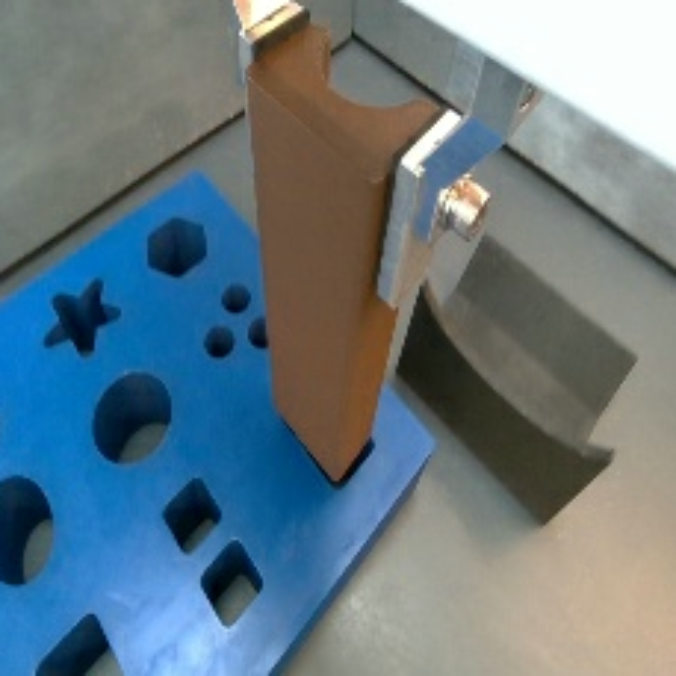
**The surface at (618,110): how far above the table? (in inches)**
9.9 in

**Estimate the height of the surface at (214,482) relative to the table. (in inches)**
2.0 in

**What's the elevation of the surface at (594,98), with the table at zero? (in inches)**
9.9 in

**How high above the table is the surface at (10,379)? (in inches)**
1.9 in

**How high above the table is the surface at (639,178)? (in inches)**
1.7 in

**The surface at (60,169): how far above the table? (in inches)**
1.2 in

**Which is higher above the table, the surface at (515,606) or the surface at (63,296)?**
The surface at (63,296)

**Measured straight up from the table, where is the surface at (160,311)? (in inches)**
2.0 in

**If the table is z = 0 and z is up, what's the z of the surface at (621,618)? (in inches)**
0.0 in

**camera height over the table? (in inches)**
11.3 in

